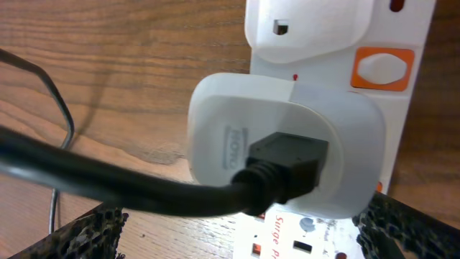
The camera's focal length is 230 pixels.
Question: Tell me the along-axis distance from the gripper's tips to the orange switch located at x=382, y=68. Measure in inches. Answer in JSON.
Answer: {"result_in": 0.7}

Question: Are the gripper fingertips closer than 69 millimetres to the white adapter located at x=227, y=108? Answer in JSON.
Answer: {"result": true}

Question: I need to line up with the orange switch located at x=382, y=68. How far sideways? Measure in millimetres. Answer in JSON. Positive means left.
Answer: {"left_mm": -58}

